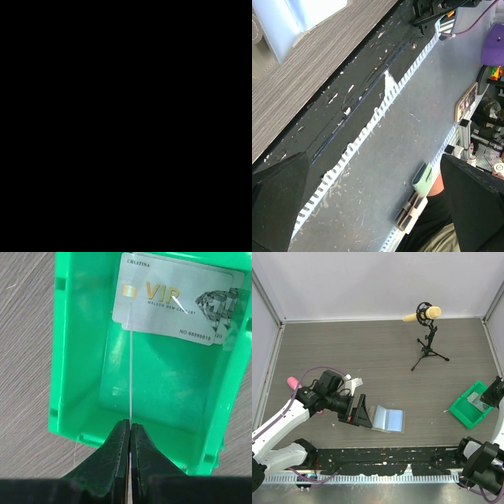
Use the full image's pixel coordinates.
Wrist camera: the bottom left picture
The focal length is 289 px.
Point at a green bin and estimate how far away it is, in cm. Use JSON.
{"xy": [61, 335], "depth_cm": 18.1}
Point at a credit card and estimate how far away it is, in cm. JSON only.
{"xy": [154, 311], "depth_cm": 23.1}
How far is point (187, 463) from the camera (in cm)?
23.7
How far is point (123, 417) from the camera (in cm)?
27.8
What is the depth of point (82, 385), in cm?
23.3
